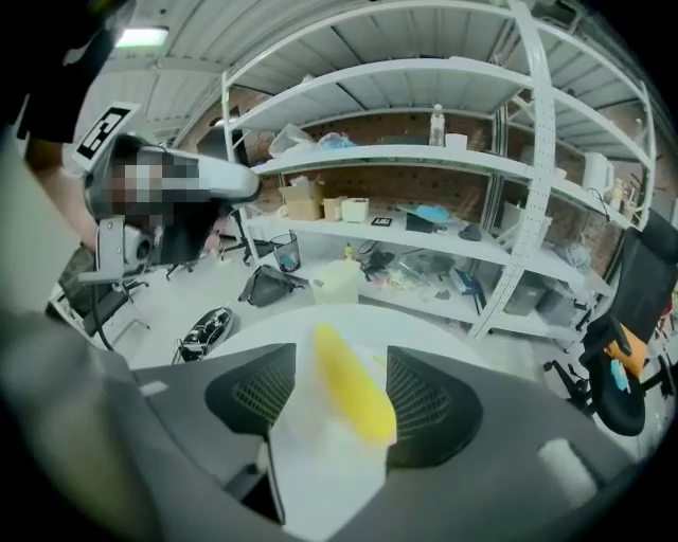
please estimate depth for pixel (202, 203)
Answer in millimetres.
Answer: Roughly 95 mm.
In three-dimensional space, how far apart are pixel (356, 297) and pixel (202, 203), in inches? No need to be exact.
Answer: Looks like 36 in.
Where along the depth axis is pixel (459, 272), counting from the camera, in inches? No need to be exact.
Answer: Somewhere near 39 in.
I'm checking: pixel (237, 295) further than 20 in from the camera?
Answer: yes
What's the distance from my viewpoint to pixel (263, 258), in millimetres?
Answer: Around 1531 mm.
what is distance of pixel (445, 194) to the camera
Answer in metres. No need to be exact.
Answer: It's about 1.03 m away.
